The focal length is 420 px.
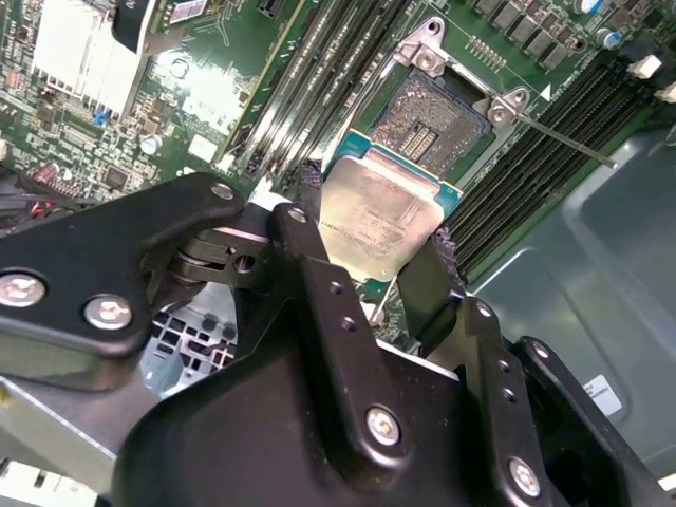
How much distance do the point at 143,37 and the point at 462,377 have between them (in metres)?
0.142

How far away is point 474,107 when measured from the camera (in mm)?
209

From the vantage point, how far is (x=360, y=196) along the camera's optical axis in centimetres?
13.9

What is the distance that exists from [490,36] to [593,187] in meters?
0.101

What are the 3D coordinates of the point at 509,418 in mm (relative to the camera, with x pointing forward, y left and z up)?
(78, -33, -31)

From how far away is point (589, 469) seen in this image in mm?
85

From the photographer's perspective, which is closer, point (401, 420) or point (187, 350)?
point (401, 420)

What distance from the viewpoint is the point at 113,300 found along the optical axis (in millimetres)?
63

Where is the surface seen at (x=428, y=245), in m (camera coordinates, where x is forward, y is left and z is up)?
(0.149, -0.033, 0.002)

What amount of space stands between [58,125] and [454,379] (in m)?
0.241

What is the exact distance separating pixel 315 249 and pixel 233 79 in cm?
14.4

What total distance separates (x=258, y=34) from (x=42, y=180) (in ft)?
0.503

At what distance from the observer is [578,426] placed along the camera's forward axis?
9.2cm

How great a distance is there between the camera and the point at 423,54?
19.3cm

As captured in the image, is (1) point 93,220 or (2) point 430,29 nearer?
(1) point 93,220

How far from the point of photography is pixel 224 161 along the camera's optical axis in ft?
0.689

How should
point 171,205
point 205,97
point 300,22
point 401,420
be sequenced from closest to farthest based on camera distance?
point 401,420 < point 171,205 < point 300,22 < point 205,97

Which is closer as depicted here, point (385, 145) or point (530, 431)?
point (530, 431)

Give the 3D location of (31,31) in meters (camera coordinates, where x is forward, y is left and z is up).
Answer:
(0.199, 0.146, 0.106)

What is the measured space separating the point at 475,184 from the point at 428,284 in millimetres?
117

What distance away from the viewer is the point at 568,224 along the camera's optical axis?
230 millimetres

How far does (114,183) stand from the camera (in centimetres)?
24.4

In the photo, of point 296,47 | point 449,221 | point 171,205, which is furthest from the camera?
point 449,221
